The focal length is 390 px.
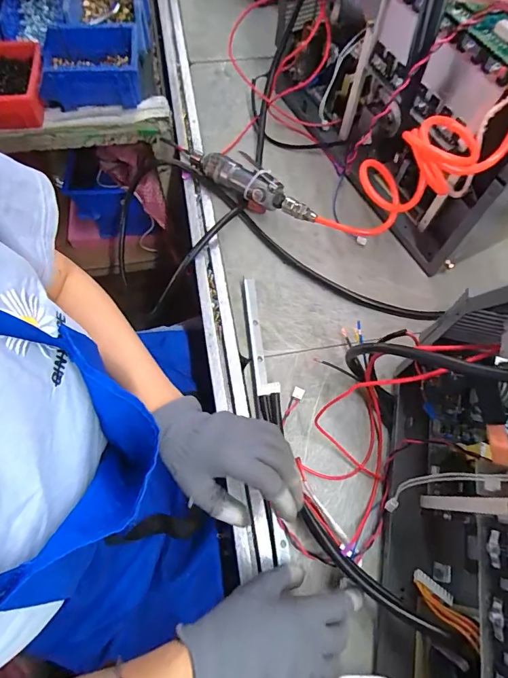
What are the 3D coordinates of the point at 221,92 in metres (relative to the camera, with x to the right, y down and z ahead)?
(-0.060, -0.455, 0.728)

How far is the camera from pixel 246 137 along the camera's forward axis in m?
0.679

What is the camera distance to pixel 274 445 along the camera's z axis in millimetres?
371

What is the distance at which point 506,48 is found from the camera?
40.3cm

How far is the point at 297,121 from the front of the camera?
0.677 meters

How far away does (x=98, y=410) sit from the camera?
0.317m

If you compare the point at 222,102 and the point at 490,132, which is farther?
the point at 222,102

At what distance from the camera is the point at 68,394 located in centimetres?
29.3

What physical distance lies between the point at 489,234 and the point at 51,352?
2.091 feet

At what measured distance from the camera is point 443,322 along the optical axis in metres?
0.378

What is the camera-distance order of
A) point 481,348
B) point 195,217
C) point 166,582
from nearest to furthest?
point 481,348
point 166,582
point 195,217

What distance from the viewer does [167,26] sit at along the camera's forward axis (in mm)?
793

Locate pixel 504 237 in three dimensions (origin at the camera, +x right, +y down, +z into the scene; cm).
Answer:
(38.9, -15.7, 61.2)

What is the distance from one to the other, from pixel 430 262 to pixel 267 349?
0.272 meters

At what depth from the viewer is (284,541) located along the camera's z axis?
44.0cm

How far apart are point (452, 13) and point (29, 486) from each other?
1.950ft

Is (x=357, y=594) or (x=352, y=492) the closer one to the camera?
(x=357, y=594)

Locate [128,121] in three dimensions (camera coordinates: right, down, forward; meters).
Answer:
(-0.202, -0.351, 0.637)

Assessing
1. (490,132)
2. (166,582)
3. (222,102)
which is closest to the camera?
(490,132)

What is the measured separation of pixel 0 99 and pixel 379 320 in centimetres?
64.8

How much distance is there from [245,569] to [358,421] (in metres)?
0.215

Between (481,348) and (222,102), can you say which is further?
(222,102)

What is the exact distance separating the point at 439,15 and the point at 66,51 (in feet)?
1.870
